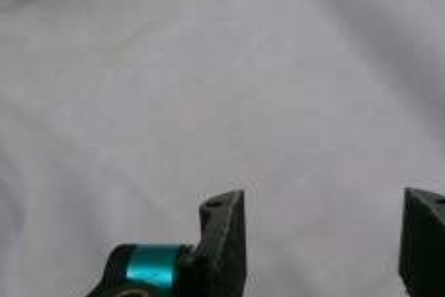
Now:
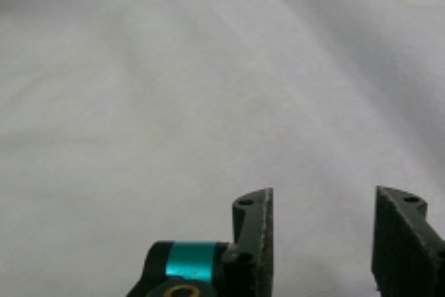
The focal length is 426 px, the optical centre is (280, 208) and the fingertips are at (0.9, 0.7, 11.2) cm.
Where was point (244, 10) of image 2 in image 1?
[266, 4]
